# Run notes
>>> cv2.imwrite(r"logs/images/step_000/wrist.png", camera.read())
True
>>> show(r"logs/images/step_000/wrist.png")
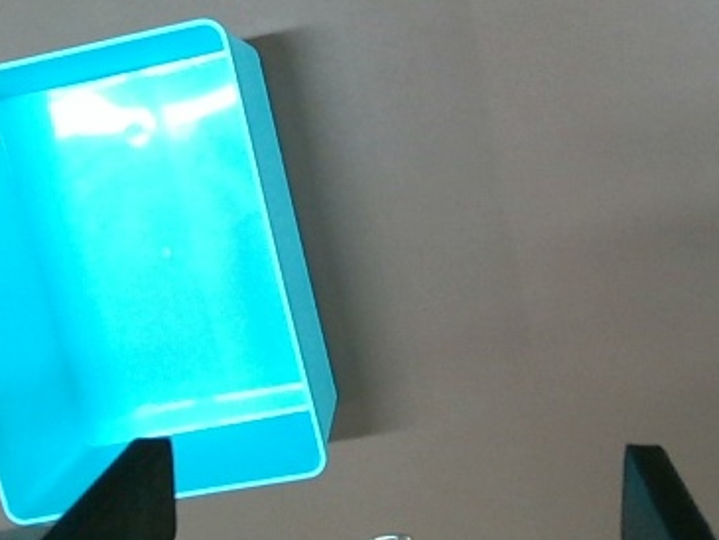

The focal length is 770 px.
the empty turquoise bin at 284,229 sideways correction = left: 0.112m
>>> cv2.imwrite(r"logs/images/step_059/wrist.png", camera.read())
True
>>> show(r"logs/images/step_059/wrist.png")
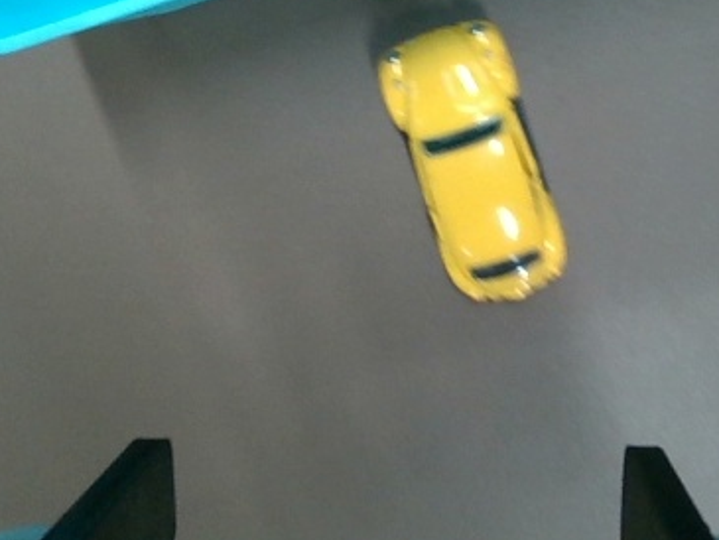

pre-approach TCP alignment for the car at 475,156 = right: 0.020m; up: 0.068m
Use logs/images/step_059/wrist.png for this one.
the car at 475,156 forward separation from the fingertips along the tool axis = 0.099m
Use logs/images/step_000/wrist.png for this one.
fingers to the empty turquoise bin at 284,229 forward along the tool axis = 0.410m
